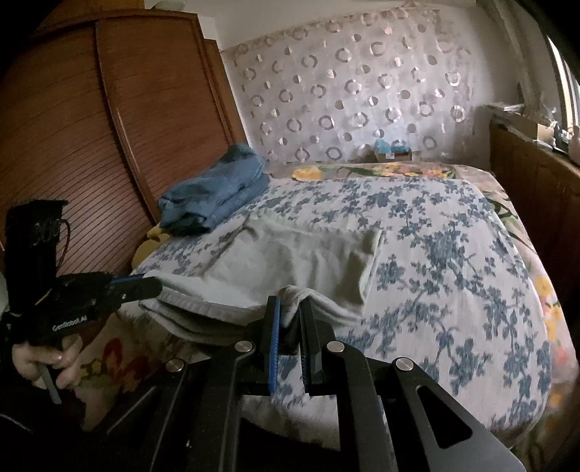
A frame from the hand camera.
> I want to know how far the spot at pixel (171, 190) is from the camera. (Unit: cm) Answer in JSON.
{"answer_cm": 52.1}
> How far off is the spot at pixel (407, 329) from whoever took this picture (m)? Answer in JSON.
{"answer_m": 0.201}
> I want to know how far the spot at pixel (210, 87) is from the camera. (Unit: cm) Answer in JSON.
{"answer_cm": 111.4}
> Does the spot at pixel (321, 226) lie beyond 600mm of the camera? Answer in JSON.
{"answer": false}
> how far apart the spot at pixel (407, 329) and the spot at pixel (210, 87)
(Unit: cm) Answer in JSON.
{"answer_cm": 151.4}
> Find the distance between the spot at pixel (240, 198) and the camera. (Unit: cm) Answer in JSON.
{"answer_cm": 54.4}
